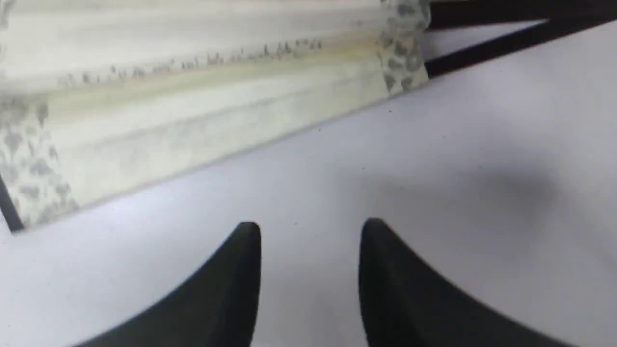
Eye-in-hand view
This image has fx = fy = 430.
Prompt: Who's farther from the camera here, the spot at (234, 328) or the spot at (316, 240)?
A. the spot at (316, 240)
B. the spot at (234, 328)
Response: A. the spot at (316, 240)

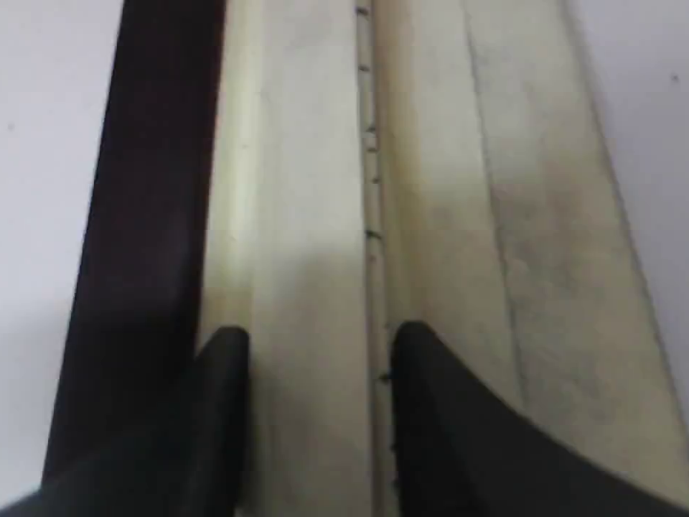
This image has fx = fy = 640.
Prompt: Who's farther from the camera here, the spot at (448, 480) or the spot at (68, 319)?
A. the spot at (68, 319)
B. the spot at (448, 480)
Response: A. the spot at (68, 319)

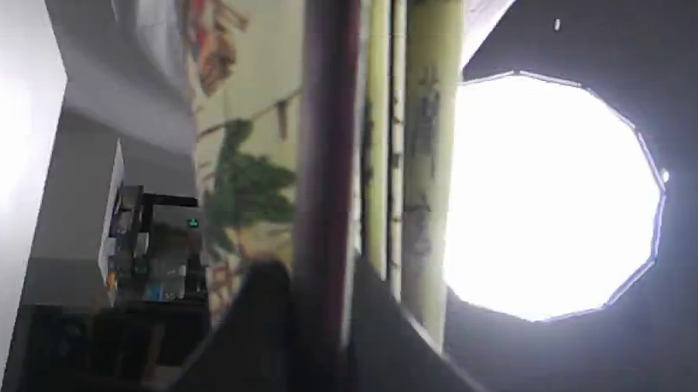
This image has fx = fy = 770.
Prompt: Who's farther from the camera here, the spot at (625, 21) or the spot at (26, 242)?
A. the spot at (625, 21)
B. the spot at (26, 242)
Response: A. the spot at (625, 21)

